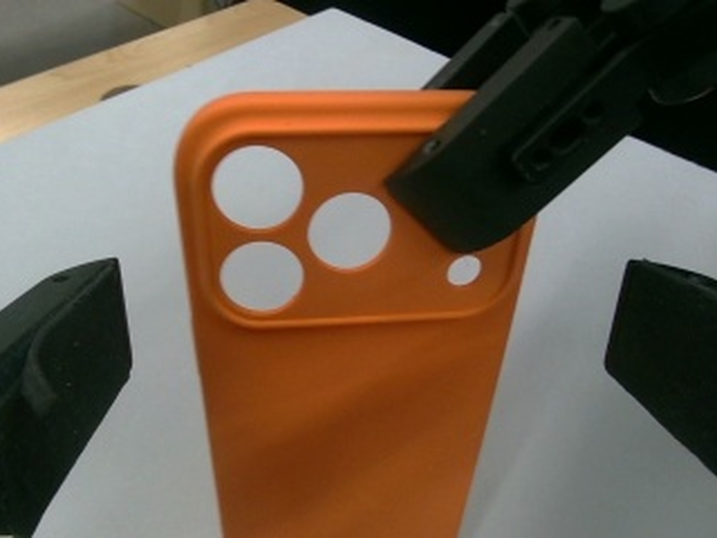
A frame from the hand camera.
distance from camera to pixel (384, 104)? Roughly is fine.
The distance between the lens and pixel (384, 104) is 8 centimetres.
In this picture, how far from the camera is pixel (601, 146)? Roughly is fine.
Seen from the camera, pixel (601, 146) lies at a depth of 8 centimetres.
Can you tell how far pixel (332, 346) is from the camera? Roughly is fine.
Pixel (332, 346) appears at a camera distance of 10 centimetres.
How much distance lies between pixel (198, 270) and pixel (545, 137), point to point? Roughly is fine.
Measured point to point, pixel (198, 270) and pixel (545, 137) are 6 centimetres apart.
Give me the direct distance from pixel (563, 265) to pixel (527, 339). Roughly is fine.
The direct distance between pixel (563, 265) and pixel (527, 339) works out to 7 centimetres.
